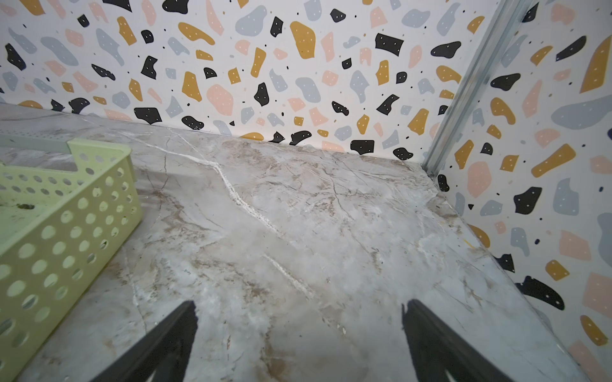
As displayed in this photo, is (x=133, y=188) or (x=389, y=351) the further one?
(x=133, y=188)

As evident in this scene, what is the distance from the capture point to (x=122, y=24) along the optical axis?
40.9cm

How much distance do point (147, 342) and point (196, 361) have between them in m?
0.13

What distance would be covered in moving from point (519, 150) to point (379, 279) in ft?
1.03

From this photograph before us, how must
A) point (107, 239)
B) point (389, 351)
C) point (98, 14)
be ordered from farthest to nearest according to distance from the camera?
point (98, 14) > point (107, 239) > point (389, 351)

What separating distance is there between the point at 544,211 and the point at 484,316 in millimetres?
190

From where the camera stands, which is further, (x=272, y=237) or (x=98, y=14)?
(x=98, y=14)

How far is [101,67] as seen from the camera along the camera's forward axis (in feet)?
1.47

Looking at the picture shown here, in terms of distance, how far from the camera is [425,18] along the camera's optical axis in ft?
1.27

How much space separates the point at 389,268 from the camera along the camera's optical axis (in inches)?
9.93

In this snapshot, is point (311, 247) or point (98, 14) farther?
point (98, 14)

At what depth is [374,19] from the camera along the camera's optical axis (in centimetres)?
39.1

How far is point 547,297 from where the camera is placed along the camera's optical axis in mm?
277

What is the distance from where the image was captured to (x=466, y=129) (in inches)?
17.42

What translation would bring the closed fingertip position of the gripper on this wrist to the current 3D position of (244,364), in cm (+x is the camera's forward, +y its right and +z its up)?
(7.2, -4.3, -7.7)

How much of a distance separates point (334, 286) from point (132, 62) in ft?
1.82

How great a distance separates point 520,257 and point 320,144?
39.2 cm

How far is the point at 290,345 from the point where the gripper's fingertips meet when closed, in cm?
11.2

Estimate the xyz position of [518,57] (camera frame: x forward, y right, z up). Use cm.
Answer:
(35.6, 36.1, 20.5)

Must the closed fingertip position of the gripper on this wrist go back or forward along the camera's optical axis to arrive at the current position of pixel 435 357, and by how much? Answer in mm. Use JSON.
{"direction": "back", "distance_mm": 21}

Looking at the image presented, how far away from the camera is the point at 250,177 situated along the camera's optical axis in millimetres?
360

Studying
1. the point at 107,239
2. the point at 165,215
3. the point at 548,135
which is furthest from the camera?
the point at 548,135

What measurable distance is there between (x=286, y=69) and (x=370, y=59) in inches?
6.58

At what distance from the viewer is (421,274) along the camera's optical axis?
0.820 feet

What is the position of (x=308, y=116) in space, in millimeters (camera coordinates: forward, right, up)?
(483, 16, 153)

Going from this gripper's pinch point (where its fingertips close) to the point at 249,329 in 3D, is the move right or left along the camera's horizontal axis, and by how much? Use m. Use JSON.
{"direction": "left", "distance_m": 0.044}

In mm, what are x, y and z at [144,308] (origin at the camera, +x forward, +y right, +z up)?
(187, -137, -98)
